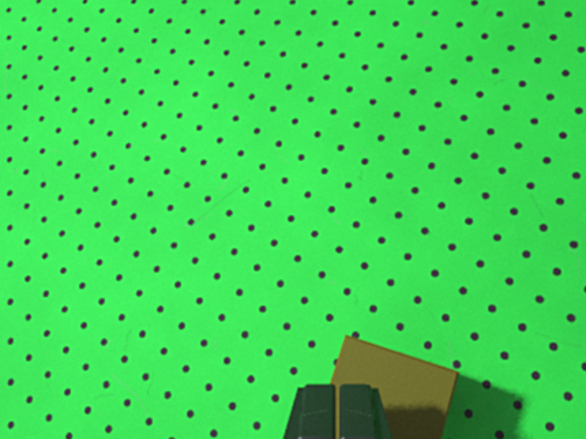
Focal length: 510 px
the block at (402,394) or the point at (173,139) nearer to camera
The block at (402,394)
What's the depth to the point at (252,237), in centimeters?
Approximately 23.7 centimeters
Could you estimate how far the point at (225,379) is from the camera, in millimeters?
Approximately 221 millimeters
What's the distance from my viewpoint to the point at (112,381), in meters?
Approximately 0.233 meters
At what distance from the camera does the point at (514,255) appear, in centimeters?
Approximately 20.6 centimeters
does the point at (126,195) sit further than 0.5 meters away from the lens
No
